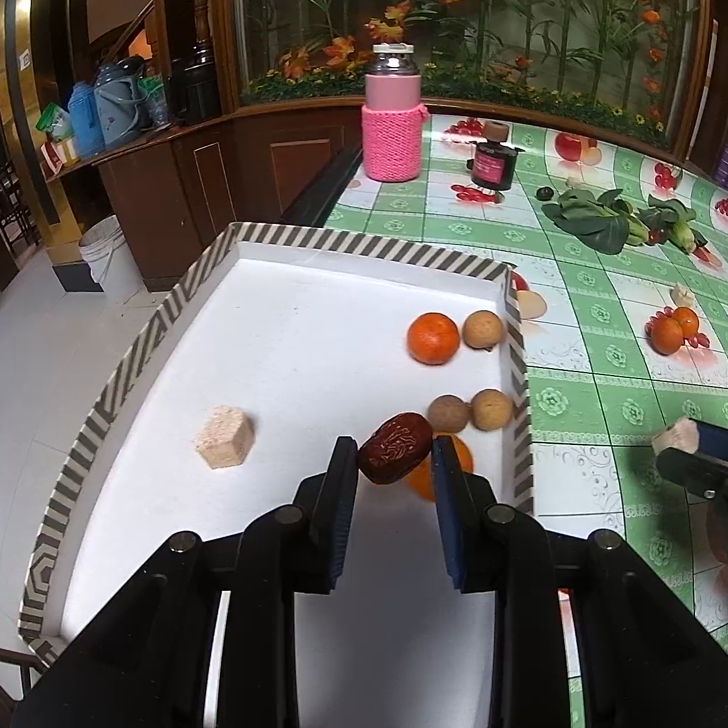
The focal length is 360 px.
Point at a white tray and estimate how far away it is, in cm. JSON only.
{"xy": [286, 324], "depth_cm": 24.0}
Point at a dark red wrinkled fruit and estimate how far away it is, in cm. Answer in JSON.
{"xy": [402, 441], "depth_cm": 11.6}
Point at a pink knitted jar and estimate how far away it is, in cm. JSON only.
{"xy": [392, 136], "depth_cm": 37.8}
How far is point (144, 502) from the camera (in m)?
0.15
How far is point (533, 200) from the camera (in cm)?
42.1
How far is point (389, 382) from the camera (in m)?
0.22
